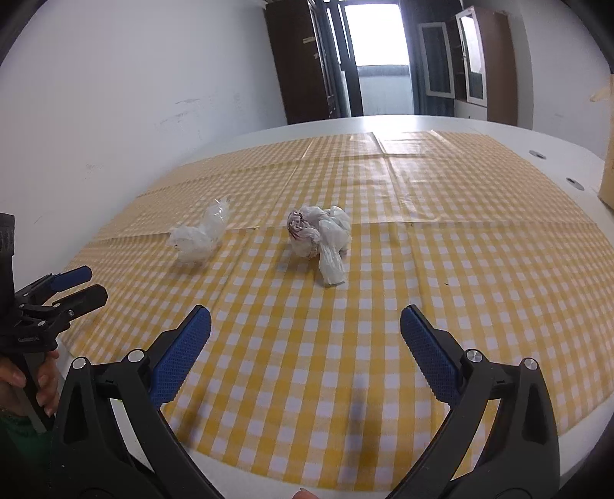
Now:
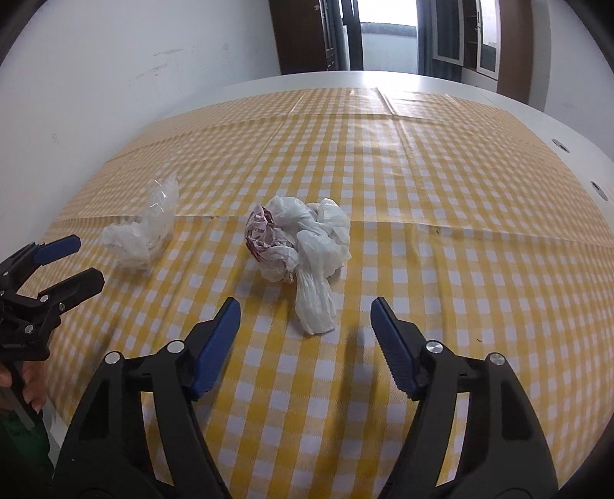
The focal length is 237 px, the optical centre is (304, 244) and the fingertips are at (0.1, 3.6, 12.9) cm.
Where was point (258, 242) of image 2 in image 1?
[296, 226]
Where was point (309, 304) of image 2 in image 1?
[327, 262]
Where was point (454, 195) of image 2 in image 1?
[426, 203]
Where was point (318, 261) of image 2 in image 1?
[331, 238]
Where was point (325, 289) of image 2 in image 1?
[337, 256]
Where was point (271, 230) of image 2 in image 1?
[302, 223]
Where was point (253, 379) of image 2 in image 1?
[292, 314]
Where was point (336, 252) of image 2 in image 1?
[343, 233]
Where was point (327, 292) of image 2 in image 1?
[338, 258]
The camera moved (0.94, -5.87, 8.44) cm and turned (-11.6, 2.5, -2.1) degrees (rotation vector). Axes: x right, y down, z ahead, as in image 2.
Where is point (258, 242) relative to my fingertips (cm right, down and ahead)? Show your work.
Match in image 1: (296, 226)
Lens distortion: small
Corrected for the turn = (296, 226) rotated by (11.6, -2.5, 2.1) degrees = (287, 176)
Parallax in y = 176 - 242 = -66 px
Pixels from centre = 176 - 244 = -68 px
Depth = (focal length × move down - pixels from centre × move ahead) / parallax = (237 × (-5.87) - (-68) × 8.44) / (-66) = (-1391.19 - (-573.92)) / (-66) = -817.27 / (-66) = 12.4 cm
Right of the camera = (x - centre x) × depth / focal length = (258 - 304) × 12.4 / 237 = -2.4 cm
Down from the camera = (y - centre y) × depth / focal length = (242 - 244) × 12.4 / 237 = -0.1 cm
From the fingertips = (right, down, depth) - fingertips = (-2.4, -0.1, 12.4) - (0.1, 3.6, 12.9) = (-2.5, -3.7, -0.5) cm
Is that point where the fingertips would close? no
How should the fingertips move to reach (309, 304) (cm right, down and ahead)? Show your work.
Match in image 1: (327, 262)
Lens distortion: small
Corrected for the turn = (327, 262) rotated by (11.6, -2.5, 2.1) degrees = (317, 214)
Parallax in y = 214 - 304 = -90 px
Pixels from centre = 214 - 244 = -30 px
Depth = (focal length × move down - pixels from centre × move ahead) / parallax = (237 × (-5.87) - (-30) × 8.44) / (-90) = (-1391.19 - (-253.2)) / (-90) = -1137.99 / (-90) = 12.6 cm
Right of the camera = (x - centre x) × depth / focal length = (309 - 304) × 12.6 / 237 = 0.3 cm
Down from the camera = (y - centre y) × depth / focal length = (304 - 244) × 12.6 / 237 = 3.2 cm
From the fingertips = (right, down, depth) - fingertips = (0.3, 3.2, 12.6) - (0.1, 3.6, 12.9) = (0.2, -0.4, -0.3) cm
Is that point where the fingertips would close? yes
